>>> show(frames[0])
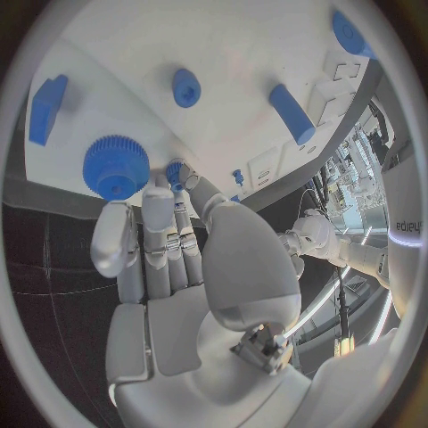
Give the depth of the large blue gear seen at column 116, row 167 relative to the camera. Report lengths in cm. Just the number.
7.0
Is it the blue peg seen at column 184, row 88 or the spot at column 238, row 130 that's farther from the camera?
spot at column 238, row 130
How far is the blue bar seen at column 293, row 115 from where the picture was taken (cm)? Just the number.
5.9
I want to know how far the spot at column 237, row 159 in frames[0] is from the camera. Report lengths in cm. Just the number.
15.7
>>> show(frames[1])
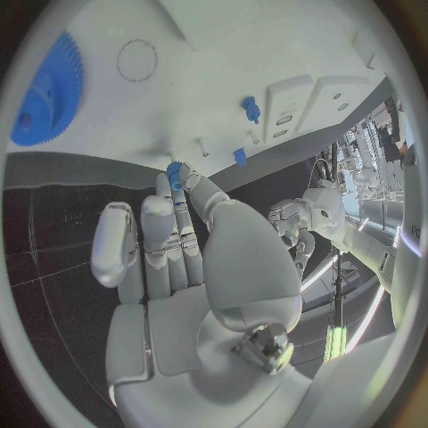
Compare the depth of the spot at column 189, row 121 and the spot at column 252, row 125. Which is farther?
spot at column 252, row 125
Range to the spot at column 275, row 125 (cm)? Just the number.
13.5
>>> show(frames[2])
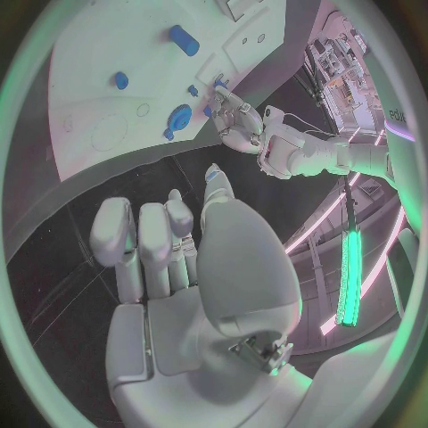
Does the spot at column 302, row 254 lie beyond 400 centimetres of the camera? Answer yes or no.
no
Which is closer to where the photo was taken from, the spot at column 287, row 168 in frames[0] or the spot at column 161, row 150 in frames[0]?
spot at column 161, row 150 in frames[0]
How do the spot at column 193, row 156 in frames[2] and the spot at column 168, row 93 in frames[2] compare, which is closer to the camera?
spot at column 168, row 93 in frames[2]
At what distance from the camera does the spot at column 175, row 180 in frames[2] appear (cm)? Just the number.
87.5
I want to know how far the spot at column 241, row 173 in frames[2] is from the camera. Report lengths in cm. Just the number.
94.8
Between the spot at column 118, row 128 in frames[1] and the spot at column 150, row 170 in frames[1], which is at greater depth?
spot at column 150, row 170 in frames[1]
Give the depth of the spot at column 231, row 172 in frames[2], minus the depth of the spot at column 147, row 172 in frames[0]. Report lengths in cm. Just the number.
84.8
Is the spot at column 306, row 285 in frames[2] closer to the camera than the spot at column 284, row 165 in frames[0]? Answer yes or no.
no
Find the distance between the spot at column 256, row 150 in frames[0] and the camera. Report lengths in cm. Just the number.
15.1
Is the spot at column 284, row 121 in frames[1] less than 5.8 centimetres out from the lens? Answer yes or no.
no
